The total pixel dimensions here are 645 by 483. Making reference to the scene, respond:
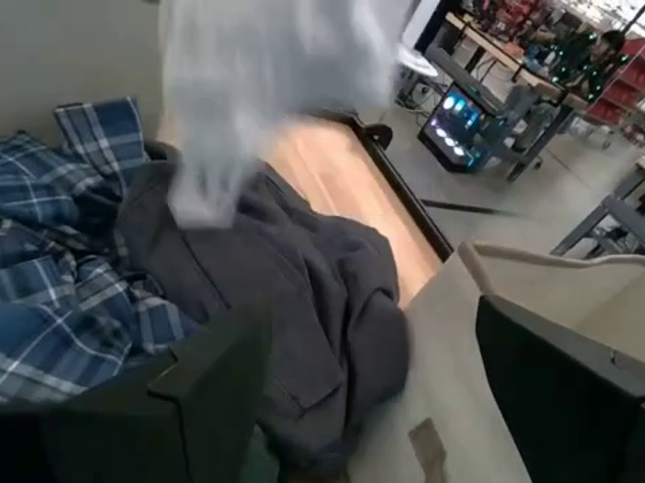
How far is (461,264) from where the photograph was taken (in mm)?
259

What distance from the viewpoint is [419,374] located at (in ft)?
0.93

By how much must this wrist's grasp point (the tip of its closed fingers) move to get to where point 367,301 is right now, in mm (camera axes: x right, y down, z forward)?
(16, 23, 188)

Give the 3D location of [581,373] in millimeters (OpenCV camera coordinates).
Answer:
(41, 21, 66)

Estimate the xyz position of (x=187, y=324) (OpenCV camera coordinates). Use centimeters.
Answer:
(-7.6, 4.7, 24.8)

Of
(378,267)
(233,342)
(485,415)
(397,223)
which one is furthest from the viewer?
(397,223)

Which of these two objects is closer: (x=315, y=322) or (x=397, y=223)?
(x=315, y=322)

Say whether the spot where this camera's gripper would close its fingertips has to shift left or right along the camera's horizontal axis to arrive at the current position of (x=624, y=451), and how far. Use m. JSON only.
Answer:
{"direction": "right", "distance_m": 0.027}

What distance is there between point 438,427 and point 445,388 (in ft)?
0.08

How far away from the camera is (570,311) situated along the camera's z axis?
41.5 centimetres

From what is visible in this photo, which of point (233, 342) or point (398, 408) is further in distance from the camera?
point (398, 408)

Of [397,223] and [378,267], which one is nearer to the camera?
[378,267]

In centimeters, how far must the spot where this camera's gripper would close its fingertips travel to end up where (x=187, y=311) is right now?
17.2

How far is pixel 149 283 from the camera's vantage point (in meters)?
0.26

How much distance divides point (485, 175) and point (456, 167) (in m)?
0.38

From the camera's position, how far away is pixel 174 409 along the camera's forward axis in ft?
0.18

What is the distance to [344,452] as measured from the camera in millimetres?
274

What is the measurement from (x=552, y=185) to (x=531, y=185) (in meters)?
0.39

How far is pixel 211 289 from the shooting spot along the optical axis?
0.857ft

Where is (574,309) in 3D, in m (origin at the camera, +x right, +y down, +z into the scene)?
(0.246, 0.066, 0.411)

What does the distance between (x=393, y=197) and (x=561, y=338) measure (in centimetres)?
65.9

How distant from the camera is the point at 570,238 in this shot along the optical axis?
2.81 meters

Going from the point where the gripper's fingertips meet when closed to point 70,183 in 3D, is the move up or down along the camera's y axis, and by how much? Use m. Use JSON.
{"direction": "up", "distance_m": 0.056}

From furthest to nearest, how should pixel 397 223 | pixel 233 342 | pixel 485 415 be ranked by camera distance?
pixel 397 223
pixel 485 415
pixel 233 342

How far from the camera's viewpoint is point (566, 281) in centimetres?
34.1

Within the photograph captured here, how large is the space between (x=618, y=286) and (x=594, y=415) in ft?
1.41

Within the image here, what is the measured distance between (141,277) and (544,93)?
10.359ft
